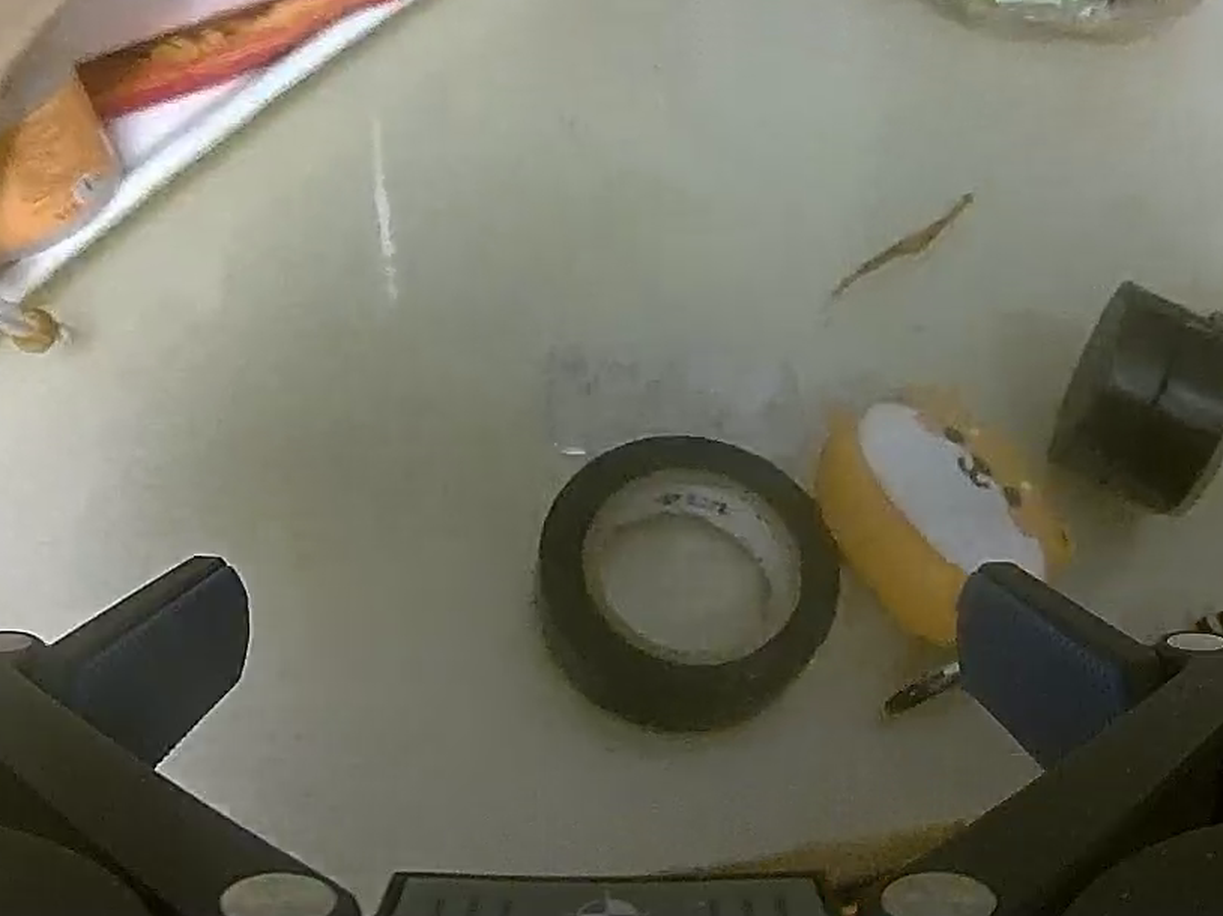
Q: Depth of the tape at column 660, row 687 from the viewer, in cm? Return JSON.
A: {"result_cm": 23.9}
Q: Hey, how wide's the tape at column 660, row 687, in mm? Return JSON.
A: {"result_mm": 71}
